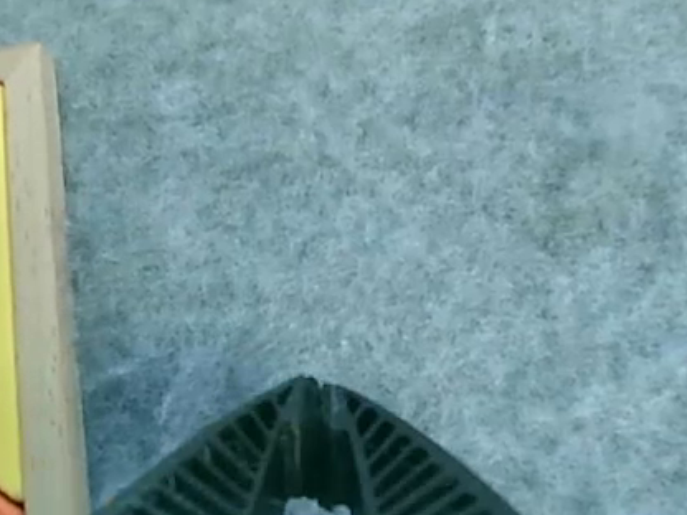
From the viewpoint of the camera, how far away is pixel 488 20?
18.6 cm

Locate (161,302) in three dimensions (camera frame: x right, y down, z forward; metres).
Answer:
(-0.040, 0.010, 0.165)

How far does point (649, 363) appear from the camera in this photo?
154 mm

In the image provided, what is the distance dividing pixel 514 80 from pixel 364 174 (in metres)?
0.044

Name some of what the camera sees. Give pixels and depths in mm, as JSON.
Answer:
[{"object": "tray", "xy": [58, 360], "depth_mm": 156}]

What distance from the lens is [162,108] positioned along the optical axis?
0.184 m

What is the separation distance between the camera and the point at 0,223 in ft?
0.542

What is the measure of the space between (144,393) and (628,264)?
4.25 inches

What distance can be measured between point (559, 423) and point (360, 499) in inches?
2.57

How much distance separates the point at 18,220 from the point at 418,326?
0.090 metres

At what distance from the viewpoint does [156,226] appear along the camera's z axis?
0.564ft

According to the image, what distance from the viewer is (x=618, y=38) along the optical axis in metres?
0.181

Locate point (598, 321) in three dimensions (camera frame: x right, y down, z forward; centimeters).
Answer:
(5.5, 1.4, 15.8)

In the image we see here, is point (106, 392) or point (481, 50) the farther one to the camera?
point (481, 50)

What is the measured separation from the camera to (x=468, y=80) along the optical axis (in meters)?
0.181

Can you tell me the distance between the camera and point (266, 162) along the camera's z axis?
0.578ft

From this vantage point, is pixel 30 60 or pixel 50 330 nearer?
pixel 50 330
